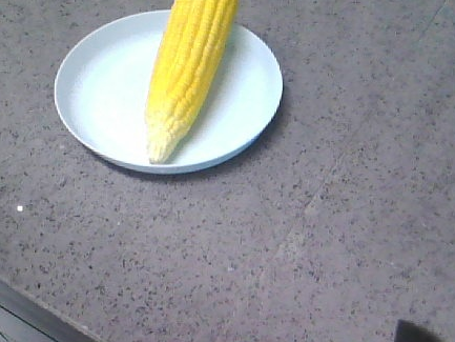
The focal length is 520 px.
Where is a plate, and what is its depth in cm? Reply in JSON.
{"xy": [102, 81], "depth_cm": 44.2}
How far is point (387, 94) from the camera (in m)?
0.444
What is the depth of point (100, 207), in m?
0.378
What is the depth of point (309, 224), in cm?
37.3
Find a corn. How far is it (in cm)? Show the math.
Pixel: (200, 21)
Edge pixels: (154, 67), (210, 85)
Span in pixels = √((210 − 154)² + (85 − 67)²) = 59 px
Physical span ≈ 4.5 cm
Depth = focal length × physical span / span in pixels = 520 × 4.5 / 59 = 39.7 cm
